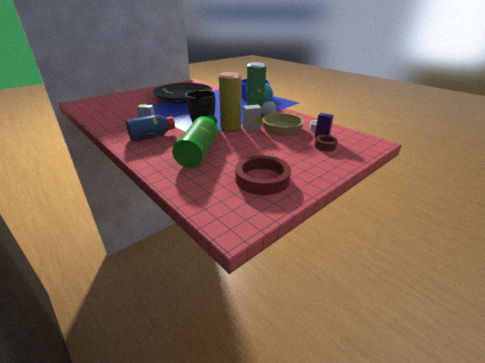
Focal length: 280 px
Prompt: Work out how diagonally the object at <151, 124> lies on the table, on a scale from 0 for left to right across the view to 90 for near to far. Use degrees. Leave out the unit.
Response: 31

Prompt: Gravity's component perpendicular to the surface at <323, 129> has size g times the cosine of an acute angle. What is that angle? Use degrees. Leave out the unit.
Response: 90

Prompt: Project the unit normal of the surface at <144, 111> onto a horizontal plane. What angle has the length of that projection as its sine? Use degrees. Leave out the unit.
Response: 89

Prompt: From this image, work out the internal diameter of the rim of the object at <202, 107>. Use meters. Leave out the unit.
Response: 0.071

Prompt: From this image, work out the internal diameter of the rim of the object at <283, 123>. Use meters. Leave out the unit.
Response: 0.096

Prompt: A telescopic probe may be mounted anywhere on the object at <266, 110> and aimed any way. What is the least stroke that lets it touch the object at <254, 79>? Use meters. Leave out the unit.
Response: 0.007

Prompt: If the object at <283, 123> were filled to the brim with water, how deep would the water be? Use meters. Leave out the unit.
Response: 0.023

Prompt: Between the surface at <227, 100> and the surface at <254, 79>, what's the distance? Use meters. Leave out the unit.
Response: 0.150

